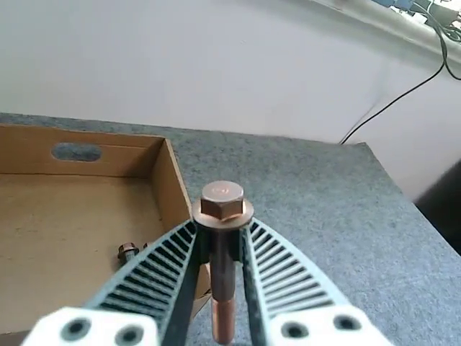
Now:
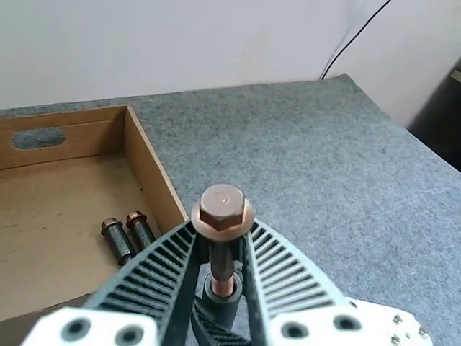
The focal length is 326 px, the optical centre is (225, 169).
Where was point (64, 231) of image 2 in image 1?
[82, 247]
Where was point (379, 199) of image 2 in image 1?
[384, 273]
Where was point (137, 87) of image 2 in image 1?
[172, 120]
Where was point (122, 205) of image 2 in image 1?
[140, 231]
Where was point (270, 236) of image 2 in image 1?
on the gripper
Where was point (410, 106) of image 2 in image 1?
[420, 184]
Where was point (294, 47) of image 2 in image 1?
[322, 111]
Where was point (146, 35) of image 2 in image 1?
[193, 76]
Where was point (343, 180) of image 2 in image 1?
[352, 247]
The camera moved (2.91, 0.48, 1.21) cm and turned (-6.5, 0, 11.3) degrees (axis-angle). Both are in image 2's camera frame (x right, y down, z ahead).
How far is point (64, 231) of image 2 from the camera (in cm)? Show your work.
In image 1: (82, 247)
Lens distortion: small
Without the rotation = (82, 247) rotated by (6.5, 0, -11.3) degrees = (100, 235)
Shift in x = 100 - 64 = 36 px
Pixels from centre = 100 - 225 = -125 px
Depth = (focal length * move right - pixels from centre * move ahead) / shift = (326 * 2.91 - (-125) * 1.21) / 36 = (948.66 - (-151.25)) / 36 = 1099.91 / 36 = 30.6 cm
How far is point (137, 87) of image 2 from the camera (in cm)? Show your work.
In image 1: (172, 120)
Lens distortion: small
Without the rotation = (172, 120) rotated by (6.5, 0, -11.3) degrees = (158, 93)
Shift in x = 158 - 137 = 21 px
Pixels from centre = 158 - 225 = -67 px
Depth = (focal length * move right - pixels from centre * move ahead) / shift = (326 * 2.91 - (-67) * 1.21) / 21 = (948.66 - (-81.07)) / 21 = 1029.73 / 21 = 49.0 cm
